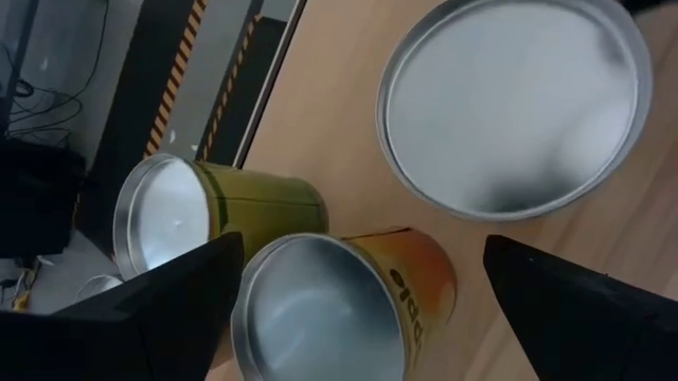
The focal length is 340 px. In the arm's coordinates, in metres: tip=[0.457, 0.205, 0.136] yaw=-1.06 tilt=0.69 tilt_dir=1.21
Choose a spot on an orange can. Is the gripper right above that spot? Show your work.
Orange can: at (339, 307)
Going straight down, the gripper lands at: (372, 253)
Error right in the image ≈ -0.009 m
Error up in the image ≈ -0.017 m
Image right, in the arm's axes = (cos(yaw), sin(yaw)) = (cos(-1.06), sin(-1.06)) = (0.489, -0.872)
Image up, in the arm's axes = (-sin(yaw), cos(yaw)) = (0.872, 0.489)
Move = error right × image right + error up × image up = -0.009 × (0.489, -0.872) + (-0.017) × (0.872, 0.489) = (-0.019, 0.000) m
Goal = tip + move = (0.457, 0.205) + (-0.019, 0.000) = (0.438, 0.205) m
Distance to move = √((-0.019)² + 0.000²) = 0.019 m
Lined up (within 0.02 m)? 0.019 < 0.02, so yes
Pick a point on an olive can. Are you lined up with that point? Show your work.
Olive can: at (180, 212)
Going straight down, the gripper lands at: (372, 253)
Error right in the image ≈ -0.079 m
Error up in the image ≈ 0.017 m
Image right, in the arm's axes = (cos(yaw), sin(yaw)) = (cos(-1.06), sin(-1.06)) = (0.489, -0.872)
Image up, in the arm's axes = (-sin(yaw), cos(yaw)) = (0.872, 0.489)
Move = error right × image right + error up × image up = -0.079 × (0.489, -0.872) + 0.017 × (0.872, 0.489) = (-0.024, 0.077) m
Goal = tip + move = (0.457, 0.205) + (-0.024, 0.077) = (0.433, 0.282) m
Distance to move = √((-0.024)² + 0.077²) = 0.081 m
Lined up (within 0.02 m)? 0.081 ≥ 0.02, so no
